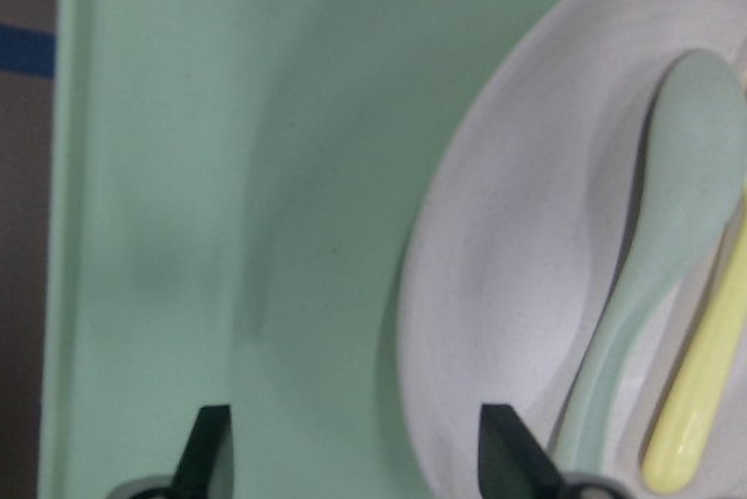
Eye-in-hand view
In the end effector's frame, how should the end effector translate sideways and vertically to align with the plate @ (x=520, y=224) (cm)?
right by 5.2 centimetres, then up by 4.7 centimetres
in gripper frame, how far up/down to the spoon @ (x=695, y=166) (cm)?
up by 6.5 centimetres
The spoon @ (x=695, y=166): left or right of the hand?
right
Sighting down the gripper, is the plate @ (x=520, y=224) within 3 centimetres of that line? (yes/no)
no
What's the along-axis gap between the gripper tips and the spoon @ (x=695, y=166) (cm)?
4.9 centimetres
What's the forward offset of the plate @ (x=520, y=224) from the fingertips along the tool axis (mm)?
54 millimetres
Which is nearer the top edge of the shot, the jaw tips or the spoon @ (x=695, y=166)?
the spoon @ (x=695, y=166)
